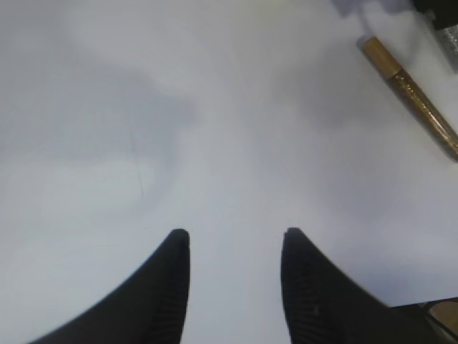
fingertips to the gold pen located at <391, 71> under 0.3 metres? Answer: Yes.
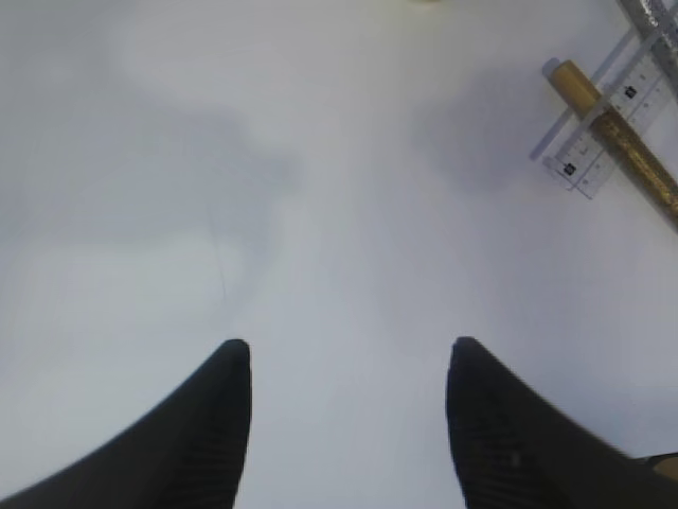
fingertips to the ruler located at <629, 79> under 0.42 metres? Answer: Yes.
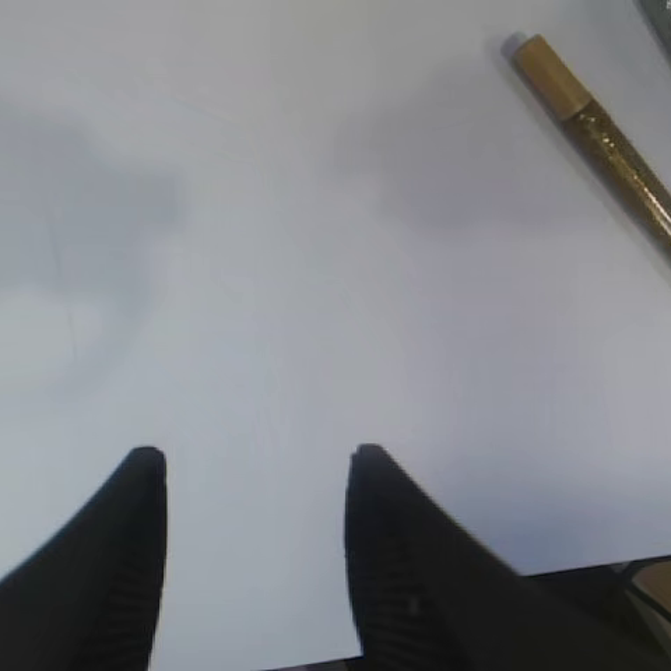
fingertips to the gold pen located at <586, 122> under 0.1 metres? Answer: No.
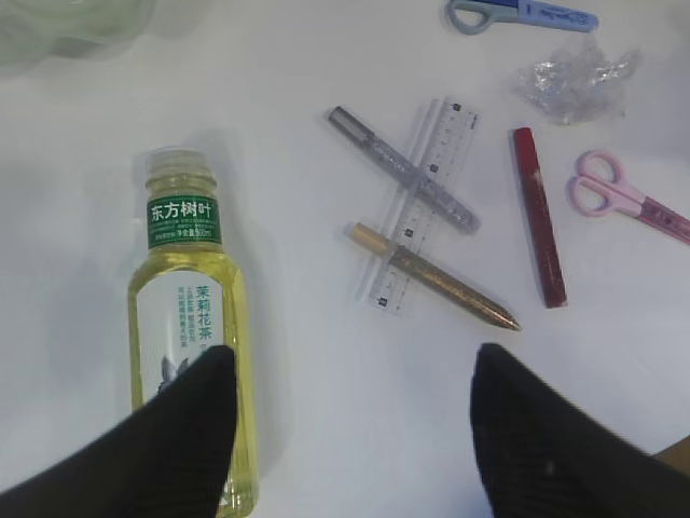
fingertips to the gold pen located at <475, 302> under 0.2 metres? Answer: No.
